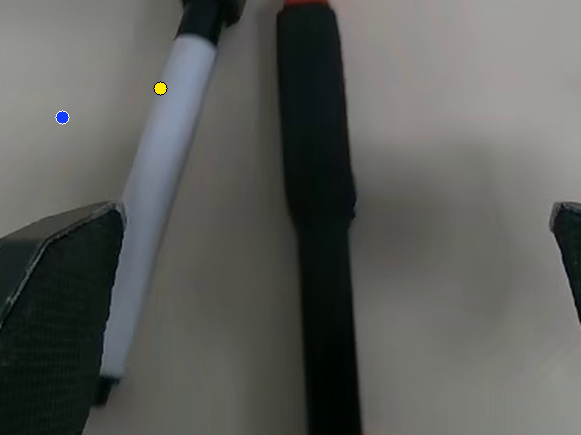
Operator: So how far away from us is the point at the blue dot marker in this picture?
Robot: 4.9 inches
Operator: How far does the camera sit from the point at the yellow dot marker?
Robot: 4.9 inches
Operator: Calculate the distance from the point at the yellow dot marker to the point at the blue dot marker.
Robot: 0.8 inches
